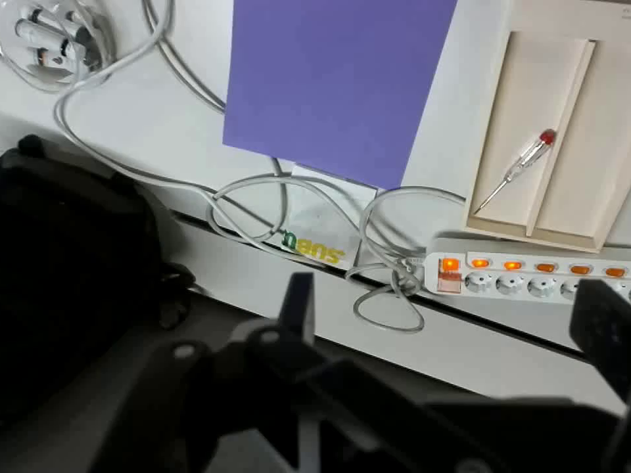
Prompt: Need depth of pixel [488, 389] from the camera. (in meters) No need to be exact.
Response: 0.83 meters

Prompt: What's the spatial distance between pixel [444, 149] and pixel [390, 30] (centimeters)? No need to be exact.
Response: 16 centimeters

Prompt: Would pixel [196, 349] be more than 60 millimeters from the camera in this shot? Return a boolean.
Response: true

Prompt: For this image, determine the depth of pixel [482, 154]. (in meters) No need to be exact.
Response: 0.59 meters

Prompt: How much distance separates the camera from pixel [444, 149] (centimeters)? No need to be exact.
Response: 62 centimeters

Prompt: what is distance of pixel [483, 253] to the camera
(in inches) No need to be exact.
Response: 25 inches

